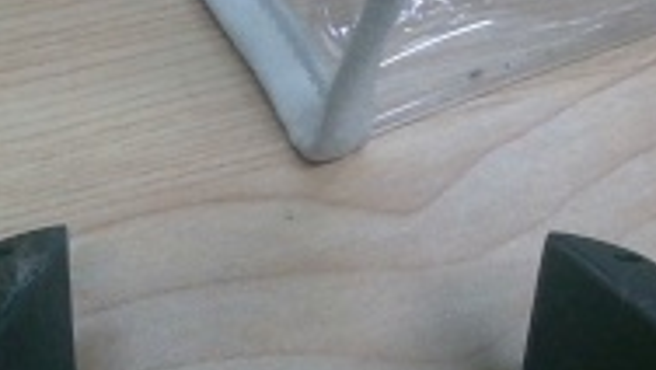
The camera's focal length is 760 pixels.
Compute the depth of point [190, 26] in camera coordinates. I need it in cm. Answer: About 14.5 centimeters.
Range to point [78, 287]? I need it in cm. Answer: About 11.3 centimeters.
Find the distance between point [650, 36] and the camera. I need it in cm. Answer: About 15.4 centimeters.
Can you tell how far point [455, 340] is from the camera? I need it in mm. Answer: About 115 millimeters.
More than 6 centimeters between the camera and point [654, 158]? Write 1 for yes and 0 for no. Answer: 1
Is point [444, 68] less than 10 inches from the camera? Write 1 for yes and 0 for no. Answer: 1
